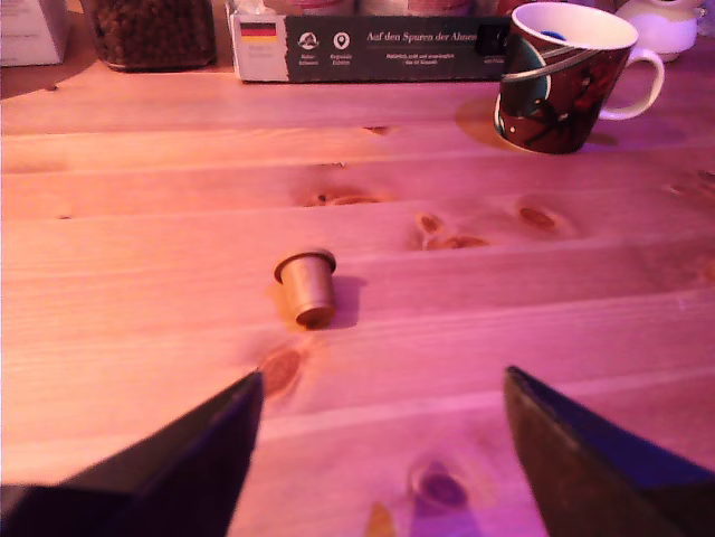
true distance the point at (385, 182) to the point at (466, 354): 137 mm
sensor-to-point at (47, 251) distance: 267 mm
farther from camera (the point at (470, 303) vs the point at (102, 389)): the point at (470, 303)
